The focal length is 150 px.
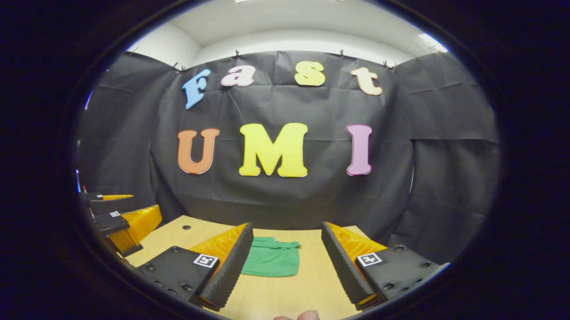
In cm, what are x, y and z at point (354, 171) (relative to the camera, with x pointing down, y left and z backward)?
(4.8, -36.4, -69.7)

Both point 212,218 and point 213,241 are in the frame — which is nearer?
point 213,241

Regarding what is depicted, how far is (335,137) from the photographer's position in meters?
0.717

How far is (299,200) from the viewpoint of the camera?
716 mm

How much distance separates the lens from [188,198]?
0.709 metres

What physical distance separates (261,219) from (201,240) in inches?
14.24

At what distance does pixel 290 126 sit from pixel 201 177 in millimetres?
596

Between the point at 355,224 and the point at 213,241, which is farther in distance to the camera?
the point at 355,224

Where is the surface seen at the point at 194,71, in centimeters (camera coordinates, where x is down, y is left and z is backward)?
(-87.4, 76.4, -74.7)

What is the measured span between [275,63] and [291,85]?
0.273m

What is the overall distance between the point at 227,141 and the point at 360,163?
740mm

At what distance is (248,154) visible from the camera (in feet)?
2.387

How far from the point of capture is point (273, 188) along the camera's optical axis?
715 mm

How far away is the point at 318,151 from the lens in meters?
0.719

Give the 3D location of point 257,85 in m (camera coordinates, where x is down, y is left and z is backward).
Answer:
(-0.556, 0.179, -0.754)

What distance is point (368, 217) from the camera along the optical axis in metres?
0.706

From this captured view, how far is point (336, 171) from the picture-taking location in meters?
0.705

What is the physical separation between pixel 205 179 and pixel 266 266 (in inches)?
23.79

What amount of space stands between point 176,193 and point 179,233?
0.325m

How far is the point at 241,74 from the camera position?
29.66 inches

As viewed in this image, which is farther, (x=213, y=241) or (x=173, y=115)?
(x=173, y=115)
